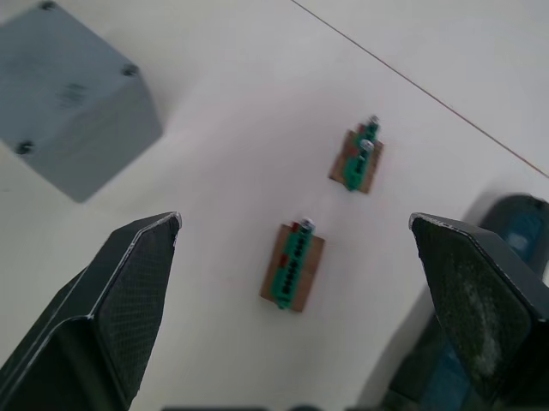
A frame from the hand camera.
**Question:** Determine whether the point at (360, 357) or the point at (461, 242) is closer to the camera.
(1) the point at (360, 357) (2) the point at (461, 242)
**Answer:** 2

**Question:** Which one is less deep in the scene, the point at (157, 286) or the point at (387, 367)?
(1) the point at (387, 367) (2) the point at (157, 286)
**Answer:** 2

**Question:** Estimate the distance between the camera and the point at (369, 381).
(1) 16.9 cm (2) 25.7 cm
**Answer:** 1

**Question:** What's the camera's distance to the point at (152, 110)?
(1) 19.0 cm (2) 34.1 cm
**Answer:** 1

